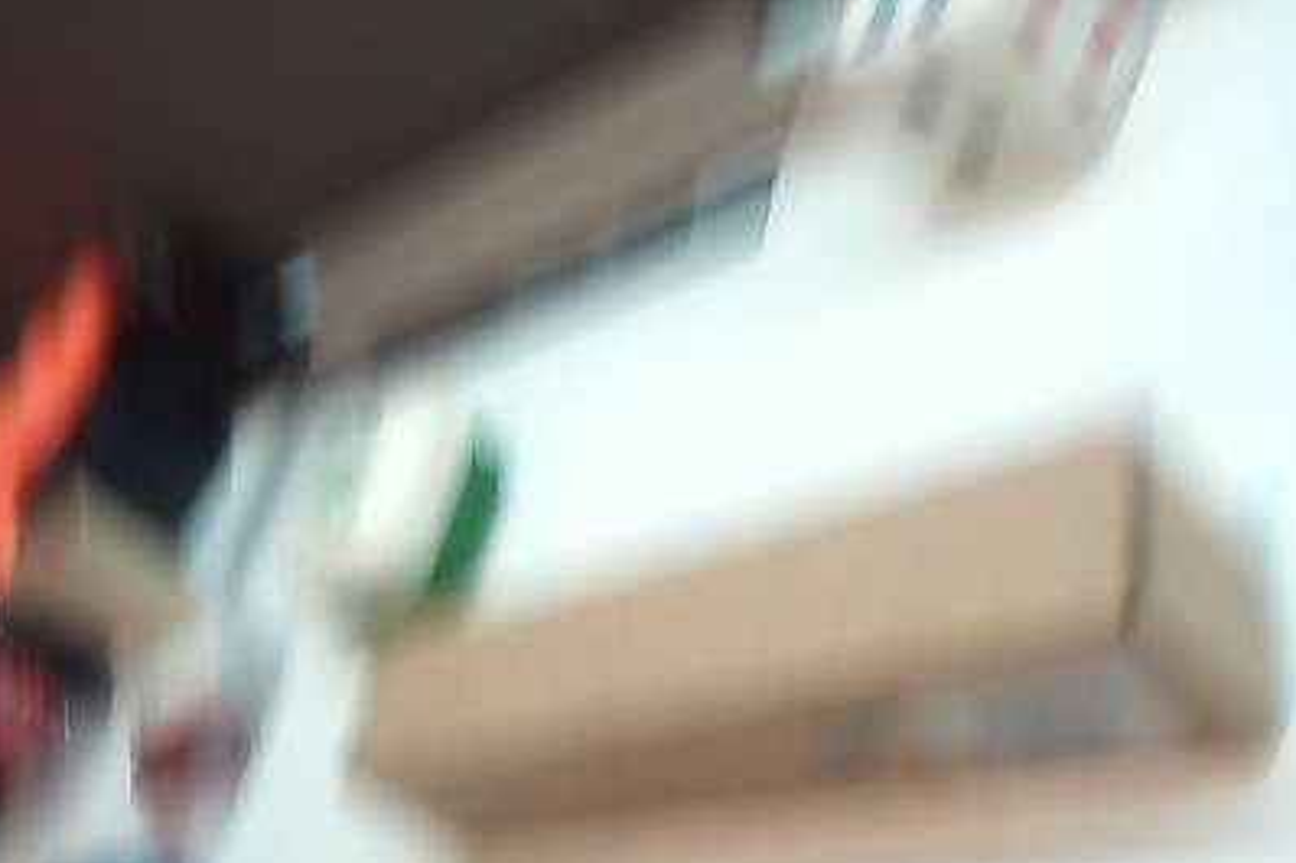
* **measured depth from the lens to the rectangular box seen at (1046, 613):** 34.1 cm
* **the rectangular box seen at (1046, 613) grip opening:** 7.0 cm
